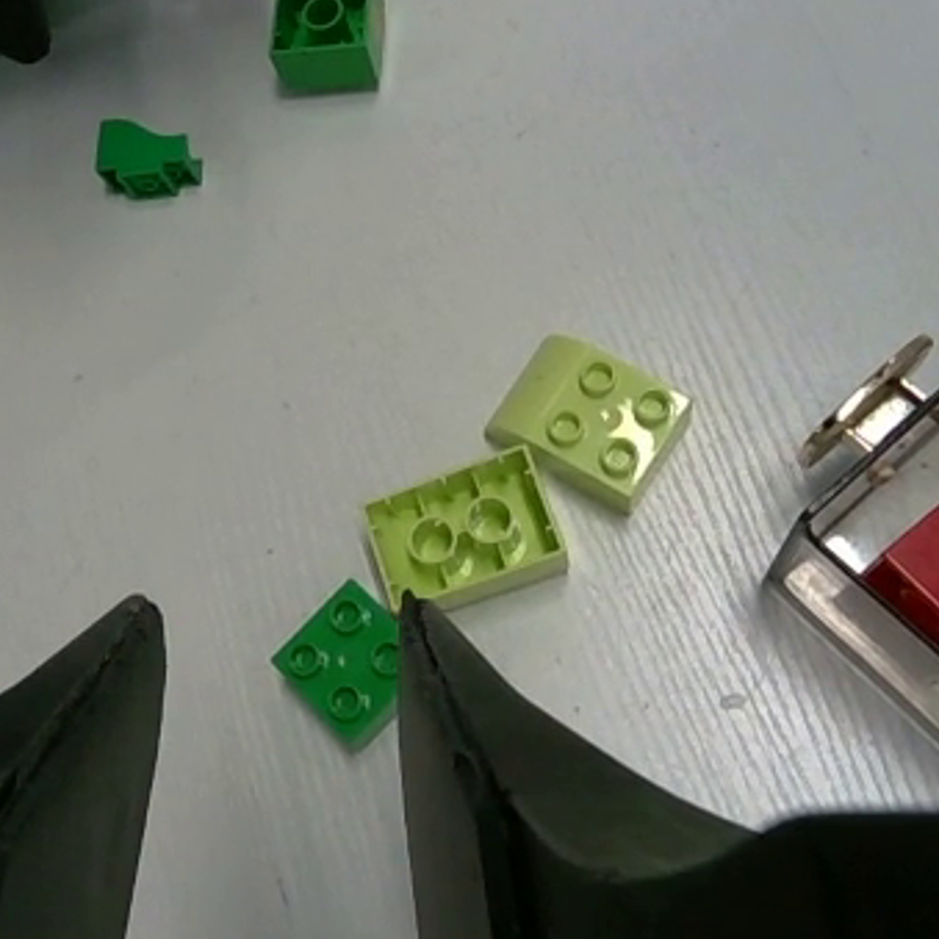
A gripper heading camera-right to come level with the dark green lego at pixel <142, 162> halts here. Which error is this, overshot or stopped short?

Overshot

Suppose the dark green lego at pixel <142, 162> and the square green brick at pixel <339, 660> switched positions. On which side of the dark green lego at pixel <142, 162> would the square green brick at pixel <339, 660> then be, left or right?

Left

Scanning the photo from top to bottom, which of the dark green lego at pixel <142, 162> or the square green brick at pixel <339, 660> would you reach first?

The dark green lego

